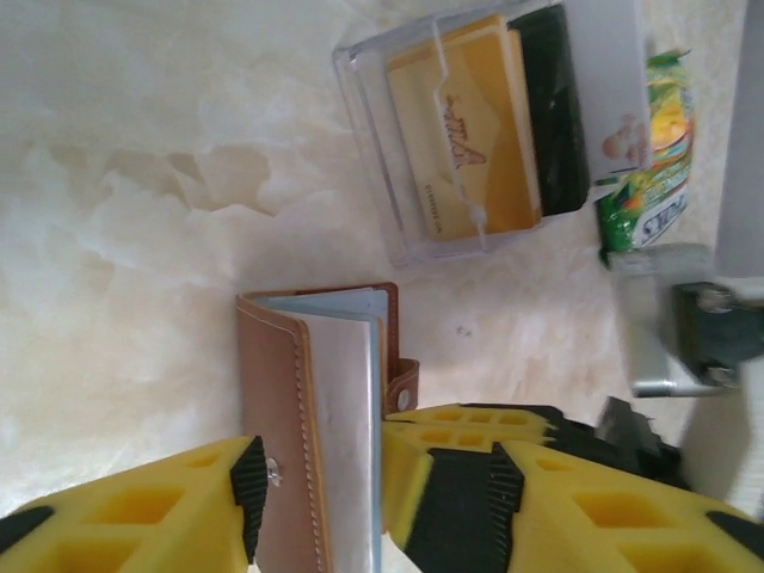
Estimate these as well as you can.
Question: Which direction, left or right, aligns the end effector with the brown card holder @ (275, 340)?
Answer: left

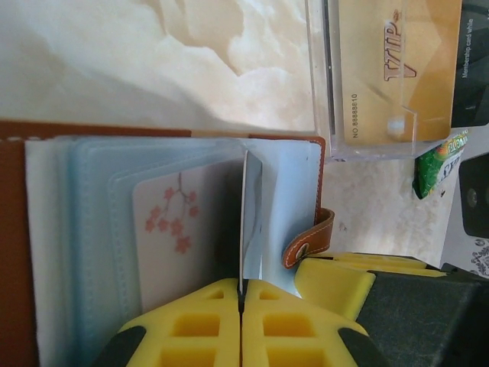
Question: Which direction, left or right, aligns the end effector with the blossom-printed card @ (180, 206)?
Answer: left

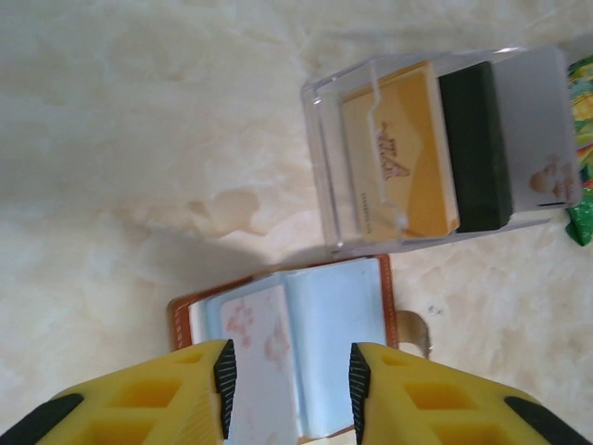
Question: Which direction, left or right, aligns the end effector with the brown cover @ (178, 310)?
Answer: left

